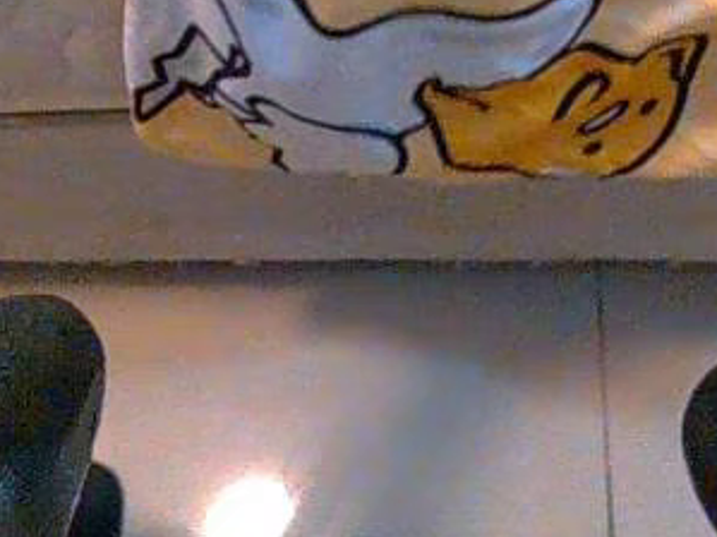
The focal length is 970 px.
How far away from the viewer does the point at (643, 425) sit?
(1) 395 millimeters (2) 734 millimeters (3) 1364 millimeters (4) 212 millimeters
2

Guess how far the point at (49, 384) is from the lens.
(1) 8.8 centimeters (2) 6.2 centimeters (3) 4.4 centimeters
1

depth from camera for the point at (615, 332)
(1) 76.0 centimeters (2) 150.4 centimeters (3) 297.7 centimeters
1

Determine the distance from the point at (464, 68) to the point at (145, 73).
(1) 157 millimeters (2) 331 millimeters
1

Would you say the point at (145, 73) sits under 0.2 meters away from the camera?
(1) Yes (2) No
2

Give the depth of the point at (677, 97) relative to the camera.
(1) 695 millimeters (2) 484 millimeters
2

